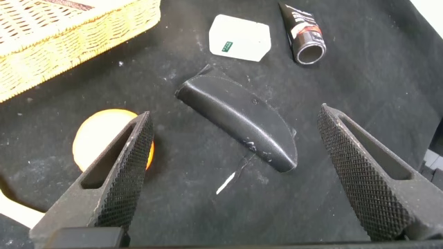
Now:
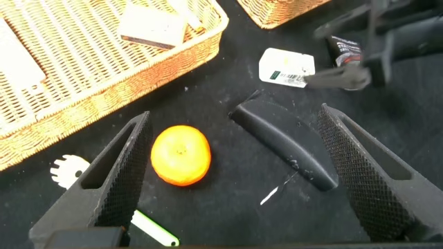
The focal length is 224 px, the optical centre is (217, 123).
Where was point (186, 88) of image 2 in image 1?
[121, 63]
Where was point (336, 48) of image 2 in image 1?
[291, 17]
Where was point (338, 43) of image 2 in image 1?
[293, 13]
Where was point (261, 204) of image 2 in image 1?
[217, 193]
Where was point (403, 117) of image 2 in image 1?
[354, 90]
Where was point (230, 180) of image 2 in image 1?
[181, 170]
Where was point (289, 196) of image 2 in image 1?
[247, 181]
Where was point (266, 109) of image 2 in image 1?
[219, 86]
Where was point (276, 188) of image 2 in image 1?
[233, 174]
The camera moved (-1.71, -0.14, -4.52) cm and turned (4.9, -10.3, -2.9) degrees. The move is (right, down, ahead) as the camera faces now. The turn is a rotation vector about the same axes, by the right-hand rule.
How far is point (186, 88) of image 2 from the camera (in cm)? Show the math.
Match in image 1: (121, 63)
Lens distortion: small
With the camera's turn undone = (121, 63) rotated by (-4.9, 10.3, 2.9) degrees = (169, 82)
Parallax in x = 169 - 186 = -17 px
Pixels from centre = 169 - 217 = -48 px
Depth = (focal length · move right - pixels from centre · move ahead) / parallax = (224 · (-1.71) - (-48) · (-4.52)) / (-17) = (-383.04 - 216.96) / (-17) = -600 / (-17) = 35.3 cm
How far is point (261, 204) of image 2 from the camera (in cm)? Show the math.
Match in image 1: (217, 193)
Lens distortion: small
With the camera's turn undone = (217, 193) rotated by (-4.9, 10.3, 2.9) degrees = (254, 217)
Parallax in y = 217 - 204 = 13 px
Pixels from centre = 217 - 123 = 94 px
Depth = (focal length · move down - pixels from centre · move ahead) / parallax = (224 · (-0.14) - 94 · (-4.52)) / 13 = (-31.36 - (-424.88)) / 13 = 393.52 / 13 = 30.3 cm
